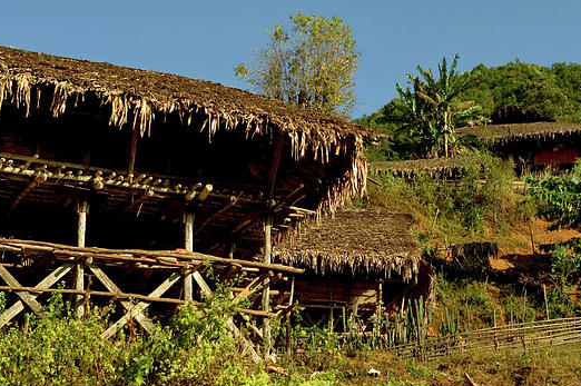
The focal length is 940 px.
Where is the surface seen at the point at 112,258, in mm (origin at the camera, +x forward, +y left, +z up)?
(11063, 2053, -760)

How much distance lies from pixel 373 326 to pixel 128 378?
10.2m

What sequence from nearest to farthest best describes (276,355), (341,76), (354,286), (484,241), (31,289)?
1. (31,289)
2. (276,355)
3. (354,286)
4. (484,241)
5. (341,76)

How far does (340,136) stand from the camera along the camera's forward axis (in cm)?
1191

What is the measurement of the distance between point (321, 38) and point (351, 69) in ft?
4.67

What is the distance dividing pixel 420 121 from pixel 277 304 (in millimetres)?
21048

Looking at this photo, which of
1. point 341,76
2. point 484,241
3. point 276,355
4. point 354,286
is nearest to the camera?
point 276,355

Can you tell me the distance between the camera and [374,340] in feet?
48.6

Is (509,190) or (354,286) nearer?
(354,286)

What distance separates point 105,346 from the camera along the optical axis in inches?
341

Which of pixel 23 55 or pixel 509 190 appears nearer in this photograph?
pixel 23 55

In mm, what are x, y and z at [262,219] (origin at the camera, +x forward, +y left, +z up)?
(13139, 391, -370)

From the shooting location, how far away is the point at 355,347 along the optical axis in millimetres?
14291

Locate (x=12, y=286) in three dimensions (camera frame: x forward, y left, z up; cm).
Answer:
(1040, 300, -101)

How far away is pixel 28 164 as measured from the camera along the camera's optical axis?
11028 millimetres

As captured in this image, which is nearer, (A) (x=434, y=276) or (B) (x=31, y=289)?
(B) (x=31, y=289)

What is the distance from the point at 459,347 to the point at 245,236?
3.72 metres

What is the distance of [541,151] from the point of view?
32.9m

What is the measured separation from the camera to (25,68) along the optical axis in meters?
10.6

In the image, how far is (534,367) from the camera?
1256 centimetres

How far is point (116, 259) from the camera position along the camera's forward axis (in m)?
11.1

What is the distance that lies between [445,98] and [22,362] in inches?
1038

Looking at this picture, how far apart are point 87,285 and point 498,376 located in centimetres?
546
